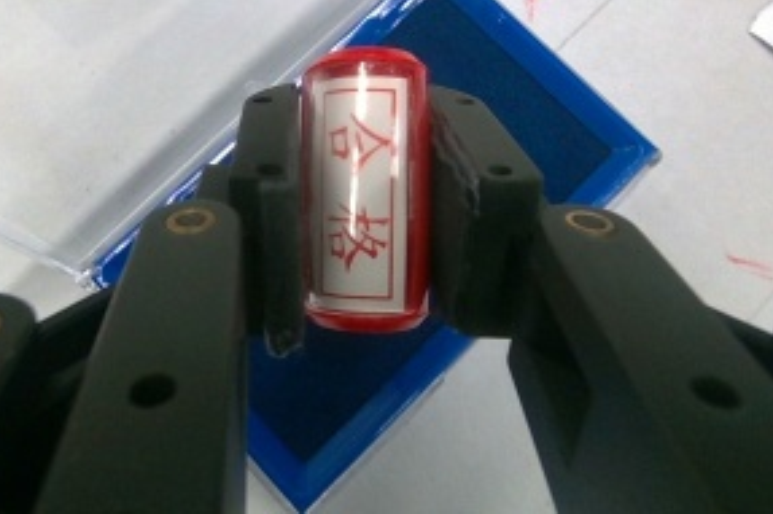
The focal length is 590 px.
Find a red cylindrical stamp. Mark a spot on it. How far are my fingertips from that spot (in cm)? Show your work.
Where the fingertips would meet: at (343, 166), depth ~ 10.8 cm
Red cylindrical stamp: at (362, 192), depth ~ 9.9 cm
Forward = object depth - fingertip depth = 9.9 - 10.8 = -0.9 cm
Right of the fingertips ~ 0.3 cm
Down from the fingertips ~ 0.5 cm
Straight-line distance = sqrt(forward**2 + right**2 + down**2) = sqrt((-0.9)**2 + 0.3**2 + 0.5**2) = 1.1 cm
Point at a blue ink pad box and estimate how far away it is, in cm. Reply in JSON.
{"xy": [510, 98], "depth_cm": 16.0}
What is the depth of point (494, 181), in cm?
8.1
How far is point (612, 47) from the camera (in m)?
0.177
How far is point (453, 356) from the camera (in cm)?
14.8
